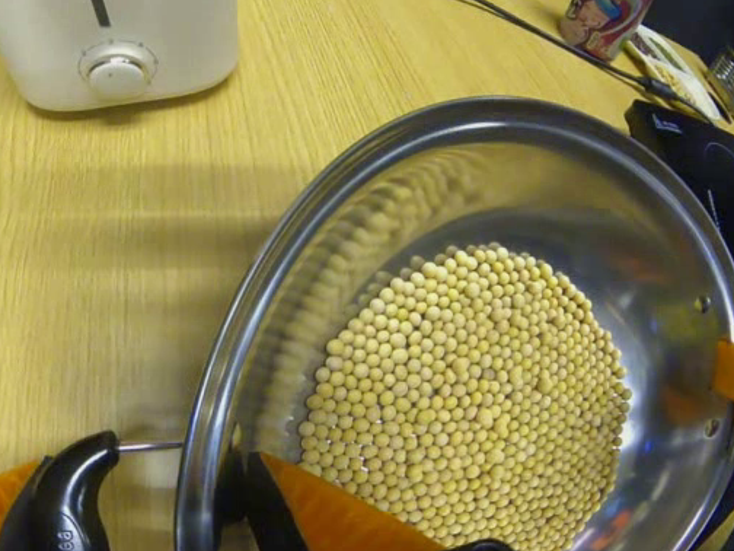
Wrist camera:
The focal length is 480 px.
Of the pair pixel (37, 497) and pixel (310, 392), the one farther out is pixel (310, 392).
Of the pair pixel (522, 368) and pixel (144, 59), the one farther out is pixel (522, 368).
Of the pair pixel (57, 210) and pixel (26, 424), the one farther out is pixel (57, 210).
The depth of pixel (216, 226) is 193mm.
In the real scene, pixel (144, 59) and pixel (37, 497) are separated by 199mm, point to point.
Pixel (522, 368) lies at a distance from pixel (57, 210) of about 230mm.
